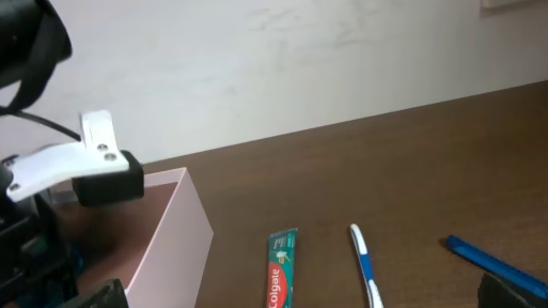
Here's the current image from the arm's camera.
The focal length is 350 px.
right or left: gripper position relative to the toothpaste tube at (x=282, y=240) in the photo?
right
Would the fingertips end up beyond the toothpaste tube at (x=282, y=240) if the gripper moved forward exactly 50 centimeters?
yes
